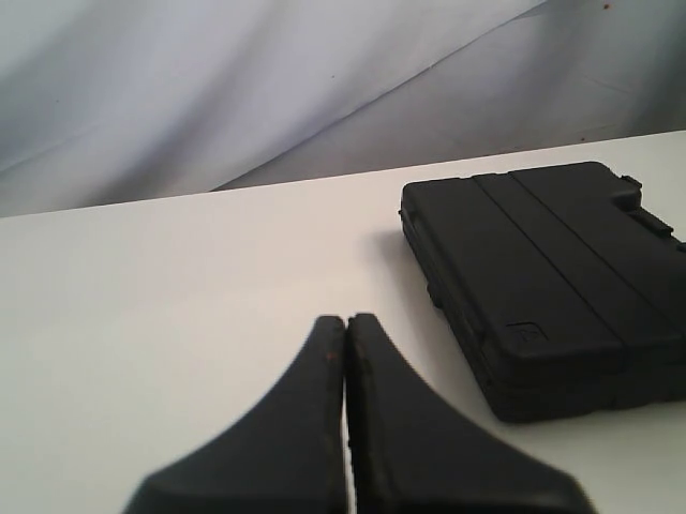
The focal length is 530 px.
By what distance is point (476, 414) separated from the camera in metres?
0.349

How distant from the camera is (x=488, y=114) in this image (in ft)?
3.356

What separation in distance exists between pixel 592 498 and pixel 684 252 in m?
0.217

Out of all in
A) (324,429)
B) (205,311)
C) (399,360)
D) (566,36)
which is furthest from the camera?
(566,36)

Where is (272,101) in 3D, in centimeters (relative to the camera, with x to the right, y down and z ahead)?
(-12.0, -23.1, 92.4)

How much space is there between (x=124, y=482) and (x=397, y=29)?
0.806 meters

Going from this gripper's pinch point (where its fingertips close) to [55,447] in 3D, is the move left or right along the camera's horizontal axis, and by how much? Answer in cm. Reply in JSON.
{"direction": "left", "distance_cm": 18.9}

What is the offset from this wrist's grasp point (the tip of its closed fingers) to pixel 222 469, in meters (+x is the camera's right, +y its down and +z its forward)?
(-0.015, -0.006, -0.061)

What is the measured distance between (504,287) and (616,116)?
857 millimetres

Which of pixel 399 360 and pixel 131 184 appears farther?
pixel 131 184

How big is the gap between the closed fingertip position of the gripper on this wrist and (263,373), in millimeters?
290

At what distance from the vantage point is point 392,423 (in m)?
0.073

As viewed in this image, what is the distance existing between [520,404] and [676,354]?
9.9 centimetres

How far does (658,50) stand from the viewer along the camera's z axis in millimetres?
1015

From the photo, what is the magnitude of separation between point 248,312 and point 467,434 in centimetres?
40.3

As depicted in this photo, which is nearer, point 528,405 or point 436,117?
point 528,405

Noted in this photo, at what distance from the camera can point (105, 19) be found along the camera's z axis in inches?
32.09

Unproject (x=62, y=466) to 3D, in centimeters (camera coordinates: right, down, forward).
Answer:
(-17.5, 14.7, 33.6)

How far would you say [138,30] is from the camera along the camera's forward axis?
831 mm

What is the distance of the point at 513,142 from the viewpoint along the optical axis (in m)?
1.063

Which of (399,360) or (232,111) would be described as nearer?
(399,360)

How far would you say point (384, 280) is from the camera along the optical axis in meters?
0.486

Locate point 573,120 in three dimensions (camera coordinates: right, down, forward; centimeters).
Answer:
(46.3, -22.5, 105.9)

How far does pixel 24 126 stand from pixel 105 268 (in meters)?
0.473

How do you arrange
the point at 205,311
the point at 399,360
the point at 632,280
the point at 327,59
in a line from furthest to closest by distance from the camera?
the point at 327,59 > the point at 205,311 > the point at 632,280 > the point at 399,360

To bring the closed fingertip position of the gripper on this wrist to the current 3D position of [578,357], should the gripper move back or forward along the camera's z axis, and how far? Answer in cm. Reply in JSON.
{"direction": "forward", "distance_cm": 20.0}

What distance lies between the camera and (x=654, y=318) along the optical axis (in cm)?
33.8
